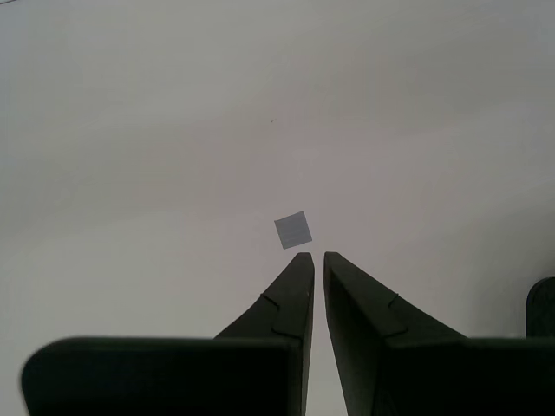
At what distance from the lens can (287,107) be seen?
0.265 metres

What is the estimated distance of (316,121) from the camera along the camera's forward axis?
0.864 feet

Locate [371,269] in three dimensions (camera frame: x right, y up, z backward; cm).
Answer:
(6.3, -4.2, -24.5)

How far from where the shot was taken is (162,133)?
0.264 metres

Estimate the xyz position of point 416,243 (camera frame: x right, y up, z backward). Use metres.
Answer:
(0.096, -0.024, -0.248)

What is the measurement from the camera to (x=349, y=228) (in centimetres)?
24.9

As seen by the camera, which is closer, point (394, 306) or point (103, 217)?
point (394, 306)

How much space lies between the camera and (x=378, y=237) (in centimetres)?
24.8

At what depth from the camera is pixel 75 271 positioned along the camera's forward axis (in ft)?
0.812

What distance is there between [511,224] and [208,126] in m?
0.239

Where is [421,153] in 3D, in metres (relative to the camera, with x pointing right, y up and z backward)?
(0.104, 0.044, -0.258)

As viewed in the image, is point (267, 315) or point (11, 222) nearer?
point (267, 315)

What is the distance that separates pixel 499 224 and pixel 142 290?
0.871ft

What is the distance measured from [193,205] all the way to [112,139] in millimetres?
85

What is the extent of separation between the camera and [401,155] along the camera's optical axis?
0.845ft

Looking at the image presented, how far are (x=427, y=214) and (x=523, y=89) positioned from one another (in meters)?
0.129

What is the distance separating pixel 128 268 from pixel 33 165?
0.371 feet

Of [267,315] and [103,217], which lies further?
[103,217]

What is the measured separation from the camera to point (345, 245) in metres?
0.248

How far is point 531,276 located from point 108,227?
313mm

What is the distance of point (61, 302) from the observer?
24.4cm
